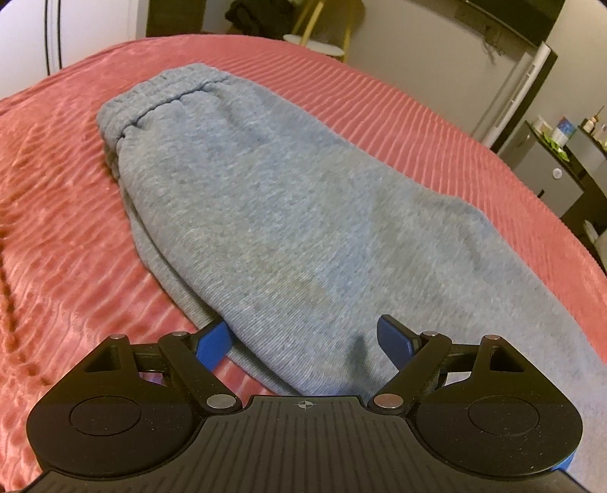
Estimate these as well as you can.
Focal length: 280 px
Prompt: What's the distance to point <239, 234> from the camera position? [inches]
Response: 6.5 inches

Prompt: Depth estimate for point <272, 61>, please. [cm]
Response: 42.2 centimetres

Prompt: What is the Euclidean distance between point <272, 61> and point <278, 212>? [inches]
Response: 15.5 inches

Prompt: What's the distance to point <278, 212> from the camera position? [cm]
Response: 18.6 centimetres

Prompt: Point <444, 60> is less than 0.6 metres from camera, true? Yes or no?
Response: no

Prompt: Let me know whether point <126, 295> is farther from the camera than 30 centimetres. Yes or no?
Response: no

